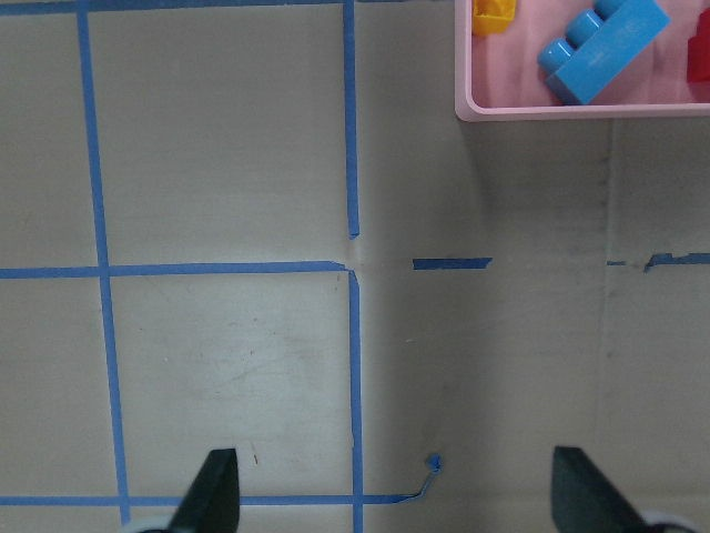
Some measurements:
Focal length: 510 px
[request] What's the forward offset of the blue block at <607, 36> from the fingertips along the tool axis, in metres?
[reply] 0.288 metres or so.
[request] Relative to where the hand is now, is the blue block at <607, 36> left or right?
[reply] Looks like right.
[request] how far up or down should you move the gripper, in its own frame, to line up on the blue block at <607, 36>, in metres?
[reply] Shift 0.217 metres up.
